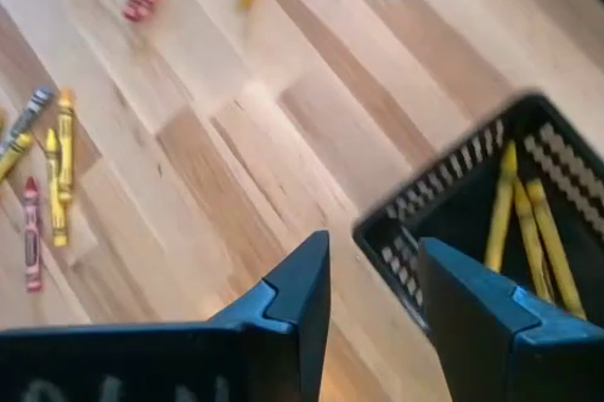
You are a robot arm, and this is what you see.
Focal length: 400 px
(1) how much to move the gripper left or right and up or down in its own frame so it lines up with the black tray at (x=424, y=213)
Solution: It's 36 mm right and 45 mm down in the gripper's frame.
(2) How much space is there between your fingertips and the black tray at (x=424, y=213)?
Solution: It's 136 mm.
